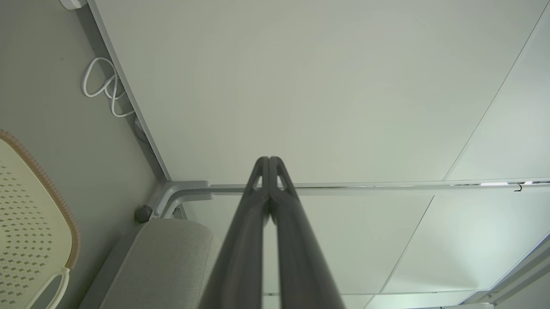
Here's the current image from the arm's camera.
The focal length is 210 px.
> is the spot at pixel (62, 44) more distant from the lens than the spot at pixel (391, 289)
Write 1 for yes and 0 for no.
0
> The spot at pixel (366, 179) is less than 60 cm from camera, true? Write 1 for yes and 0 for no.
0
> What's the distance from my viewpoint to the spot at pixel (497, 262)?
about 126.9 cm
